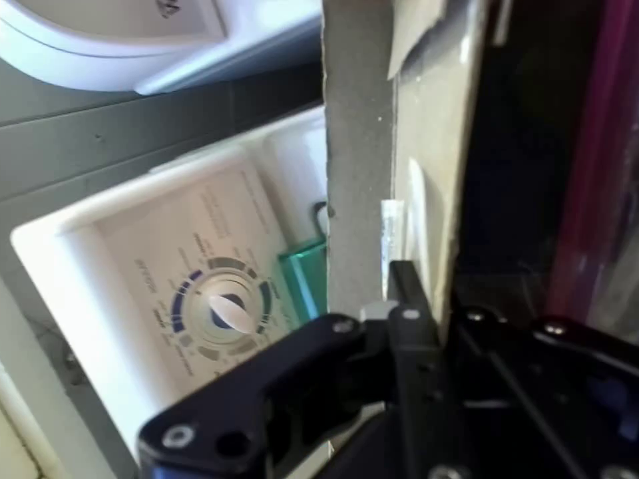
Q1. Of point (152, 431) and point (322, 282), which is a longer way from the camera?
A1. point (322, 282)

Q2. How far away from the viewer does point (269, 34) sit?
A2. 42.3 cm

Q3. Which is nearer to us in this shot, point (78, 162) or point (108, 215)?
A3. point (108, 215)

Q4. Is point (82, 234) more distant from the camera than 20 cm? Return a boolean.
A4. true

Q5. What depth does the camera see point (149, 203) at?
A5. 39.8 cm

